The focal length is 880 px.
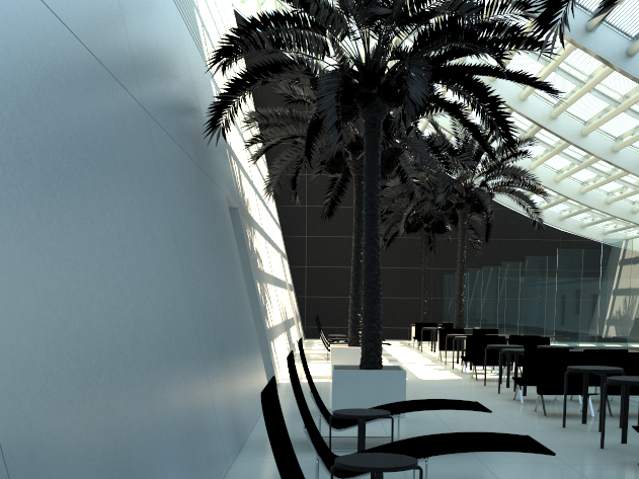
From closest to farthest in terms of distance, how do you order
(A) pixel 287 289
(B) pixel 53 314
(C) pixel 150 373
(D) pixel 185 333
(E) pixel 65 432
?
(E) pixel 65 432 < (B) pixel 53 314 < (C) pixel 150 373 < (D) pixel 185 333 < (A) pixel 287 289

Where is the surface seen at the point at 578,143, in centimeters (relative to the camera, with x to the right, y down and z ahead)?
(700, -255, 2458)

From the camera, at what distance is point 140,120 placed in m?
7.81

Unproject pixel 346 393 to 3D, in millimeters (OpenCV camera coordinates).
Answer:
(362, 2046, 11763)

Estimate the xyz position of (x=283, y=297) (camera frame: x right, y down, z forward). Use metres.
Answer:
(-1.06, 1.66, 25.82)

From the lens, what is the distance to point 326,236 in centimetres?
3722

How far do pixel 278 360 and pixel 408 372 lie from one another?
332 cm

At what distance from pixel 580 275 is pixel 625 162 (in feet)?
26.9

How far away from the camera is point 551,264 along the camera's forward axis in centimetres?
1997

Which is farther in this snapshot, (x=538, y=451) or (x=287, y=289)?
(x=287, y=289)

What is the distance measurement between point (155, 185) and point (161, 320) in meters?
1.62

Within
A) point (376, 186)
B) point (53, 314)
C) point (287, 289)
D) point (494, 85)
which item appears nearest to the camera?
point (53, 314)

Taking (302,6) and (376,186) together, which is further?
(376,186)

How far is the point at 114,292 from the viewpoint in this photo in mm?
5305

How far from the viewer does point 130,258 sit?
5975 mm

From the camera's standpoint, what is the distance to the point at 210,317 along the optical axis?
362 inches

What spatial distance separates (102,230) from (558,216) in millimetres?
33150

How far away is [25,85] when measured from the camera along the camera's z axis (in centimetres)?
458

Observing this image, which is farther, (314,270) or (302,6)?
(314,270)

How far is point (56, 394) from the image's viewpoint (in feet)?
12.3

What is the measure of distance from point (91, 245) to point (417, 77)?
683cm

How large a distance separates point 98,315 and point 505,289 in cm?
1934

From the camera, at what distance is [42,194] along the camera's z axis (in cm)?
435
